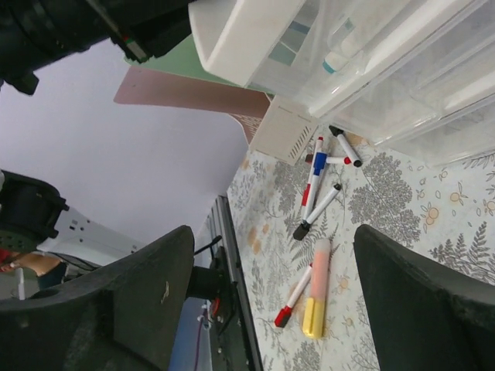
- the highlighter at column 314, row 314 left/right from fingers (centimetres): 5 right
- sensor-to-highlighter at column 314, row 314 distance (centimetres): 39
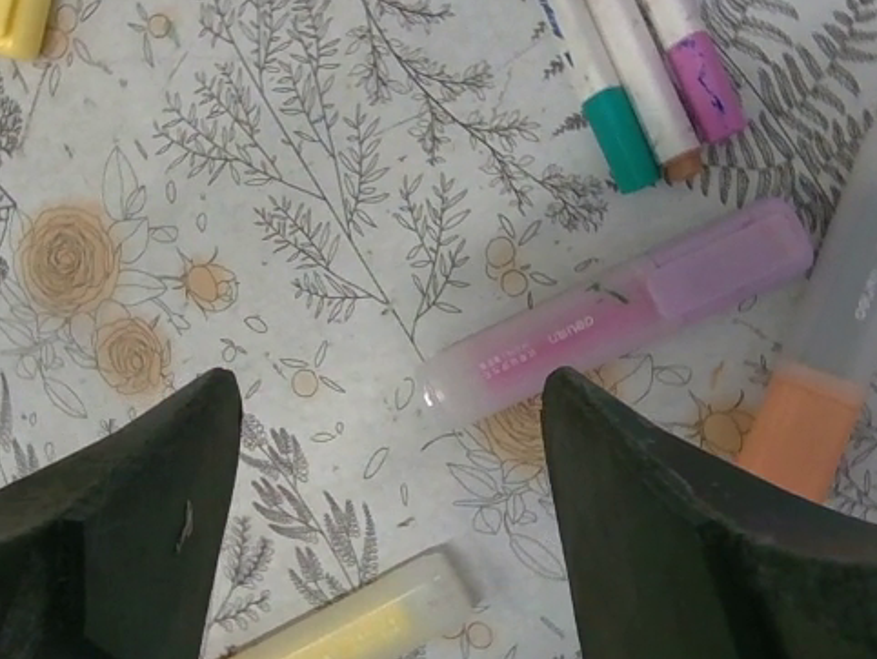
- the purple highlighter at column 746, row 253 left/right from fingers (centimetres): 10 right
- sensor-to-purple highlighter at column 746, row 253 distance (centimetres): 21
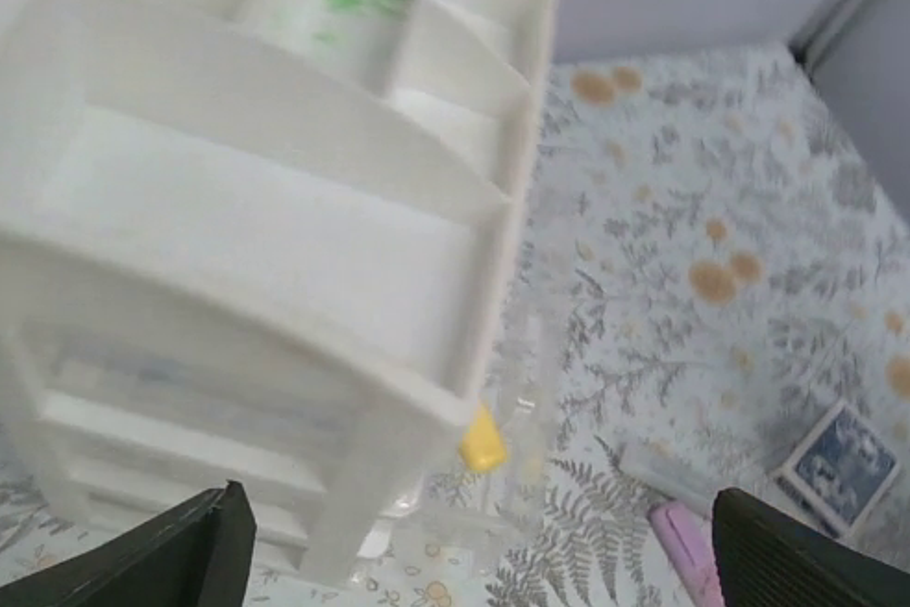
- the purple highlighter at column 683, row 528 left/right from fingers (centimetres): 13 right
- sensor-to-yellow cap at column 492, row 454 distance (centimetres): 40
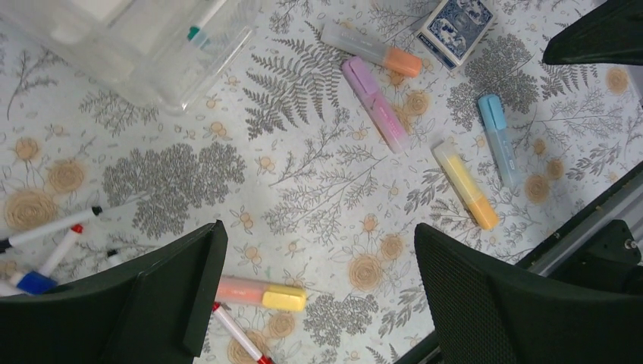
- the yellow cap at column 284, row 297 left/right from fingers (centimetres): 4 left
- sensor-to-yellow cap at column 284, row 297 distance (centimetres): 32
